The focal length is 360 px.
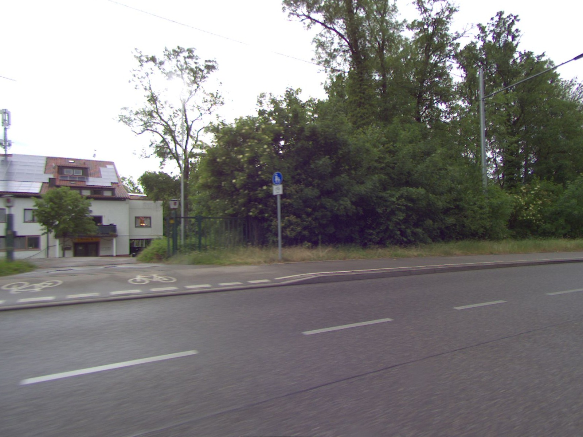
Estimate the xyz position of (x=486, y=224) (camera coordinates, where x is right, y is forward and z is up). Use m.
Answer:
(10.73, 20.04, -0.30)

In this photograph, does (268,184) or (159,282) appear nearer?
(159,282)

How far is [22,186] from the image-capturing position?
38959mm

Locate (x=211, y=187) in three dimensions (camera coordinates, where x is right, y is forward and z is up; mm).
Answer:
(-3426, 15191, 1272)

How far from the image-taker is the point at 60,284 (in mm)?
6974

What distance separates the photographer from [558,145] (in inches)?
1275

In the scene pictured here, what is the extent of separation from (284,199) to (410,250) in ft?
18.4

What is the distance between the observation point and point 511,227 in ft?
91.8

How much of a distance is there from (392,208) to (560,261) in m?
6.49

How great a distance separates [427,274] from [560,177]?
3195 centimetres

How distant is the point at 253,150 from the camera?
46.2ft

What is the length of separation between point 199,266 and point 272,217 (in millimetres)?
5390

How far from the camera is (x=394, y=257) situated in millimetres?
12578

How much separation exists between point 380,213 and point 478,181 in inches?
308

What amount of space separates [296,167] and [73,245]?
35895mm

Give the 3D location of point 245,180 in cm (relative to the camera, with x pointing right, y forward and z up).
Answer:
(-183, 1429, 146)

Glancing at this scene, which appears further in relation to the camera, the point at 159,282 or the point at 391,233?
the point at 391,233

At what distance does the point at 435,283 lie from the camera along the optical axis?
8.43 m

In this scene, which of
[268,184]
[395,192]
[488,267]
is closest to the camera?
[488,267]

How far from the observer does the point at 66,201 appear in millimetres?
25575

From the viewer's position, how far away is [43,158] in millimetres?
51749

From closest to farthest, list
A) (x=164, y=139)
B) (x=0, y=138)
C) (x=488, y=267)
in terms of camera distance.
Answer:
(x=488, y=267), (x=164, y=139), (x=0, y=138)

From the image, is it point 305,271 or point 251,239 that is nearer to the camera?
point 305,271
